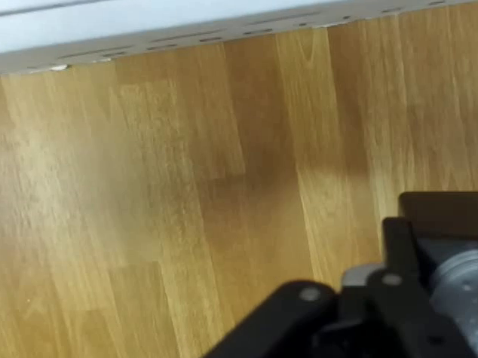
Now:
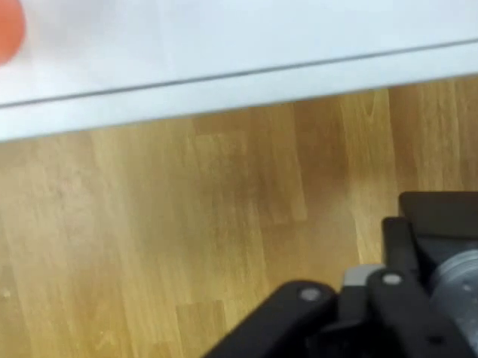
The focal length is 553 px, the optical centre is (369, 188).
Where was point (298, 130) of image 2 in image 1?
[232, 77]
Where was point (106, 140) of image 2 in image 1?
[20, 92]
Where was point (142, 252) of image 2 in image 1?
[68, 213]
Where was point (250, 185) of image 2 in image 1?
[182, 137]
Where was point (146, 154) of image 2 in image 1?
[64, 106]
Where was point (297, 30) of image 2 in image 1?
out of view
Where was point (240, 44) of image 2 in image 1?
out of view
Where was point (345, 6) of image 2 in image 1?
out of view
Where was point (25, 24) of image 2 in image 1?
out of view
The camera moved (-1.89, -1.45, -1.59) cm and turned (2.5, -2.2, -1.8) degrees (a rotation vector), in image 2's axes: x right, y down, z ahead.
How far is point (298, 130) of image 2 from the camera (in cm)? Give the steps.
In image 1: (232, 77)
Lens distortion: small
Corrected for the turn = (232, 77) rotated by (-2.5, 2.2, 1.8) degrees = (258, 99)
Shift in x = 258 − 298 = -40 px
Pixels from centre = 258 − 369 = -111 px
Depth = (focal length × move right − pixels from centre × move ahead) / shift = (553 × (-1.89) − (-111) × (-1.59)) / (-40) = (-1045.17 − 176.49) / (-40) = -1221.66 / (-40) = 30.5 cm
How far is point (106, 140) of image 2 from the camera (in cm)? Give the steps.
In image 1: (20, 92)
Lens distortion: small
Corrected for the turn = (20, 92) rotated by (-2.5, 2.2, 1.8) degrees = (54, 108)
Shift in x = 54 − 106 = -52 px
Pixels from centre = 54 − 369 = -315 px
Depth = (focal length × move right − pixels from centre × move ahead) / shift = (553 × (-1.89) − (-315) × (-1.59)) / (-52) = (-1045.17 − 500.85) / (-52) = -1546.02 / (-52) = 29.7 cm
